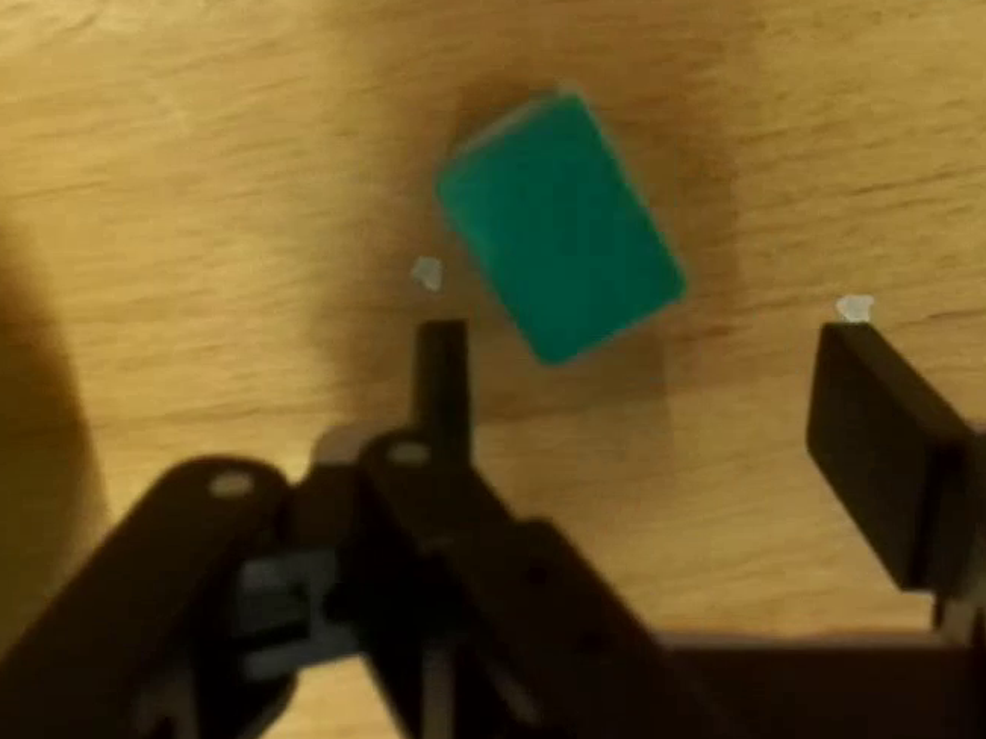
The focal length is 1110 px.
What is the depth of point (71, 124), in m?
0.19
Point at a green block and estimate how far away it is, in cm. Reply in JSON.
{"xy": [533, 188], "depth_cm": 15.2}
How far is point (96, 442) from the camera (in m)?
0.20
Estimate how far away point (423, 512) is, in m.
0.11
